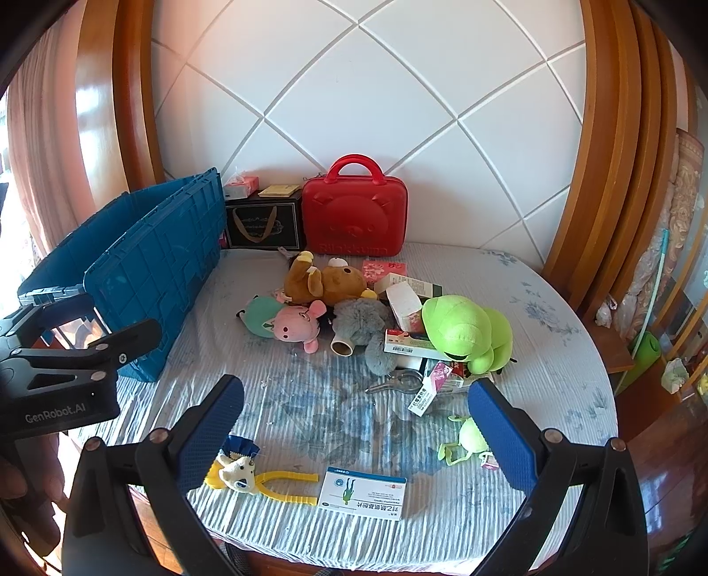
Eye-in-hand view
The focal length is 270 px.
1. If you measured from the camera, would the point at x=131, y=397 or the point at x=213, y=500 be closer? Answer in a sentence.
The point at x=213, y=500 is nearer.
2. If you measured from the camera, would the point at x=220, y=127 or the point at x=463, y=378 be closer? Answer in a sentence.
The point at x=463, y=378 is nearer.
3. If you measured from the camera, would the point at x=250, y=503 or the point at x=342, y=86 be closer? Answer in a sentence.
The point at x=250, y=503 is nearer.
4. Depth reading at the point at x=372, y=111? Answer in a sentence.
The point at x=372, y=111 sits about 66.1 centimetres away.
